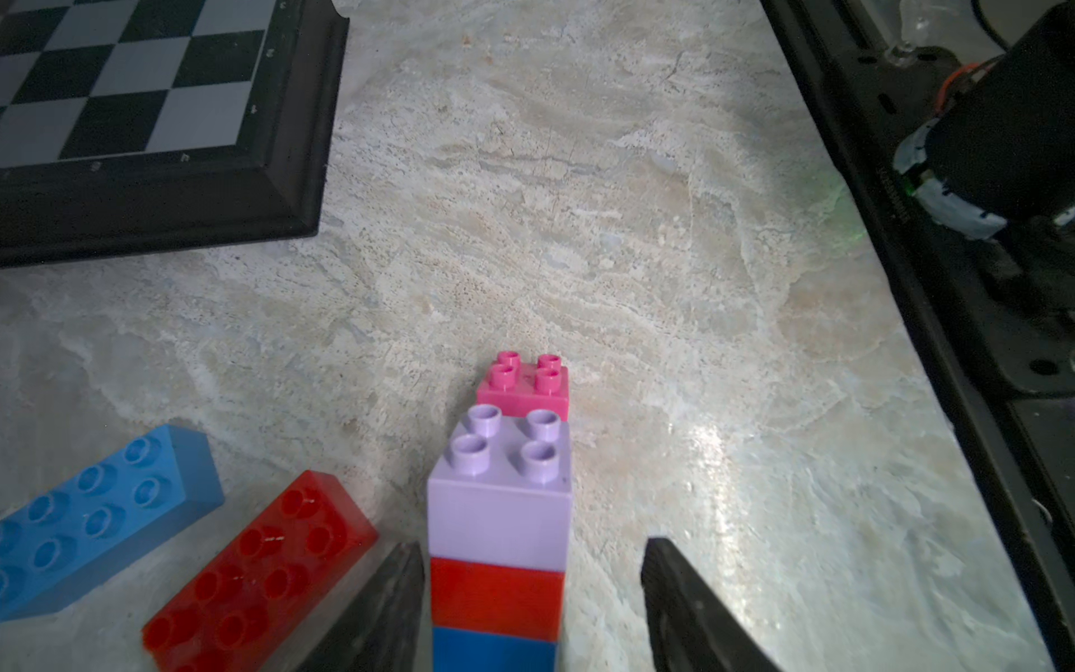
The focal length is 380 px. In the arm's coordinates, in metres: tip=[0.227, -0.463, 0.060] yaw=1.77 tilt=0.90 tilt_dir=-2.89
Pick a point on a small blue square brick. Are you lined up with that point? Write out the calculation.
Small blue square brick: at (91, 526)
Spot straight below the gripper: (531, 555)
Gap right in the picture ≈ -0.150 m
Gap up in the picture ≈ 0.008 m
Picture right, in the arm's axes = (cos(yaw), sin(yaw)) = (cos(1.77), sin(1.77)) = (-0.198, 0.980)
Picture up, in the arm's axes = (-sin(yaw), cos(yaw)) = (-0.980, -0.198)
Move = gap right · picture right + gap up · picture up = -0.150 · (-0.198, 0.980) + 0.008 · (-0.980, -0.198) = (0.022, -0.149) m
Target = tip + move = (0.227, -0.463) + (0.022, -0.149) = (0.249, -0.612) m
Length of the move = √(0.022² + (-0.149)²) = 0.151 m
Lined up (within 0.02 m)? 0.151 ≥ 0.02, so no
